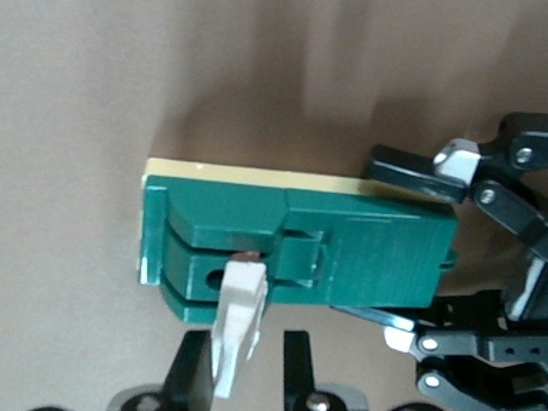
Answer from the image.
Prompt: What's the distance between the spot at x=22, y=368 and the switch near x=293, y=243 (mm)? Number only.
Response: 150

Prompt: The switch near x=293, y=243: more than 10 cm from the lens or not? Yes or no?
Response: yes

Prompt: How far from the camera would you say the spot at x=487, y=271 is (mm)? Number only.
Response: 259

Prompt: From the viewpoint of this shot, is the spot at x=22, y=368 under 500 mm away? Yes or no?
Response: yes

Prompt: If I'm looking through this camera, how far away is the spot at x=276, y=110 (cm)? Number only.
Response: 21

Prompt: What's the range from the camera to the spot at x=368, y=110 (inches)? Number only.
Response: 8

